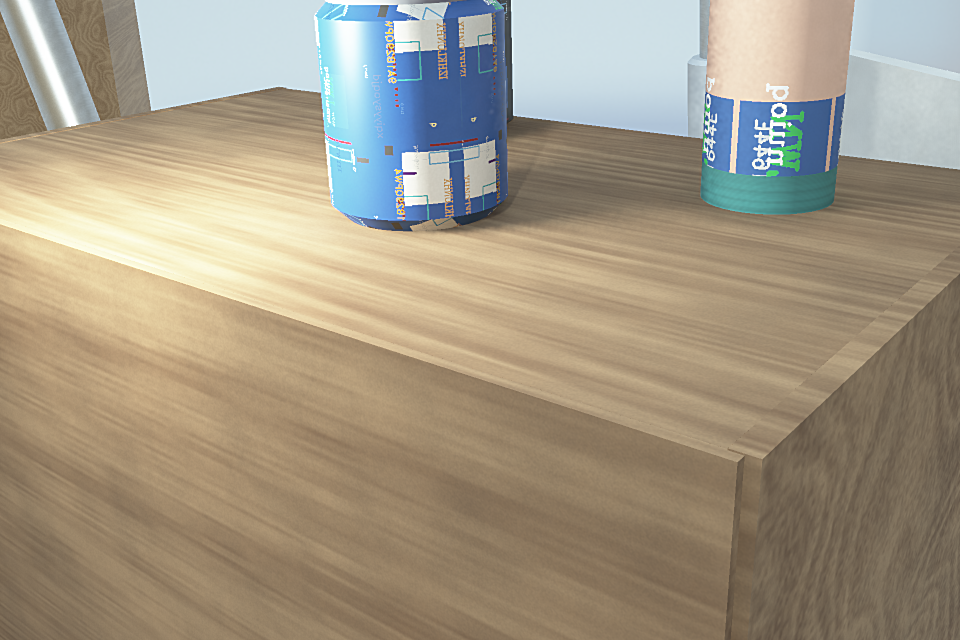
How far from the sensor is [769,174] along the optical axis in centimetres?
38.5

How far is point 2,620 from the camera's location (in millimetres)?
567

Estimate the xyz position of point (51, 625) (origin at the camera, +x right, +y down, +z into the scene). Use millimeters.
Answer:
(-220, 157, 520)

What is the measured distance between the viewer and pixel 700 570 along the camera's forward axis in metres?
0.24

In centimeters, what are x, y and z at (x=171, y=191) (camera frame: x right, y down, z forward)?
(-13.8, -5.7, 45.3)

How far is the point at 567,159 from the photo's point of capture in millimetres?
486

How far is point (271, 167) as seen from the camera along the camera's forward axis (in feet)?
1.61

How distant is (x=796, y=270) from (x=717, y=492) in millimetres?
129

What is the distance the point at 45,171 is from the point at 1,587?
0.23m

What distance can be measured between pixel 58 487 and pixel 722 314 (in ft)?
1.04

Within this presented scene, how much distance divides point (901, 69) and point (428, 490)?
632 mm

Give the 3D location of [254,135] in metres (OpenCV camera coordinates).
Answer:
(-0.125, -0.102, 0.562)

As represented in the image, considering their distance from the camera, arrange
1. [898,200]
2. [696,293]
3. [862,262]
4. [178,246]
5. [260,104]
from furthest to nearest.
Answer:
[260,104], [898,200], [178,246], [862,262], [696,293]

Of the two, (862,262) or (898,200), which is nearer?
(862,262)

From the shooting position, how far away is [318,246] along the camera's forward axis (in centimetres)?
37.1

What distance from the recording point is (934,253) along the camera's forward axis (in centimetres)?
34.2

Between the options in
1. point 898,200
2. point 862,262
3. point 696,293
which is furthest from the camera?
point 898,200

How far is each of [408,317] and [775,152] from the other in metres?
0.17

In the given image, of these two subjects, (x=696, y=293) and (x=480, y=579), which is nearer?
(x=480, y=579)

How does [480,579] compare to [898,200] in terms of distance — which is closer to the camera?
[480,579]

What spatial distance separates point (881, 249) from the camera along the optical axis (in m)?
0.35

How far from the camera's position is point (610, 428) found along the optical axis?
0.786 feet

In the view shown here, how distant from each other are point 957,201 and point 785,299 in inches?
5.43
